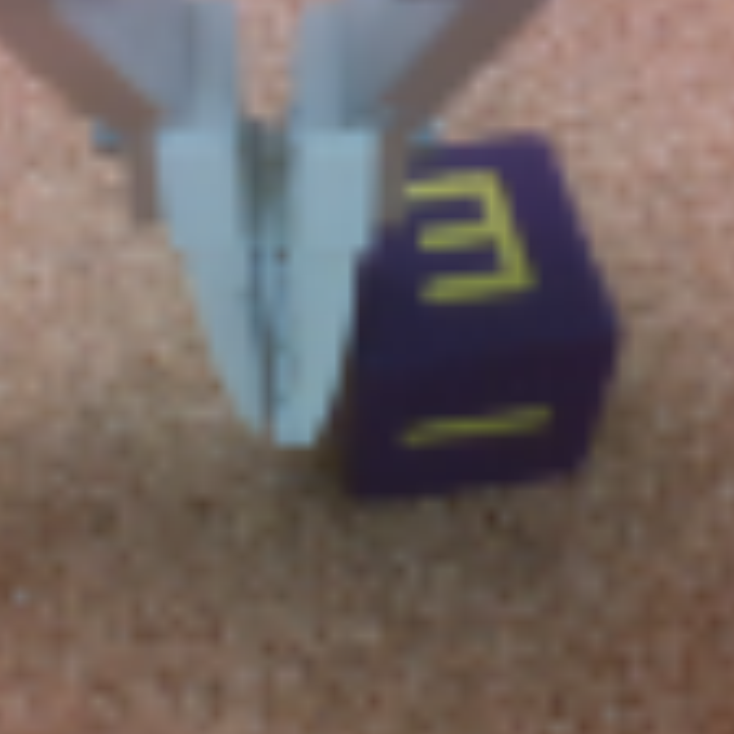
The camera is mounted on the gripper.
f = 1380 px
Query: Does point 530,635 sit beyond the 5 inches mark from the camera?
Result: Yes
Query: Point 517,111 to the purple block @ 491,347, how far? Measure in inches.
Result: ~1.6 inches
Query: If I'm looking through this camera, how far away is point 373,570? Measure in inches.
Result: ~7.4 inches
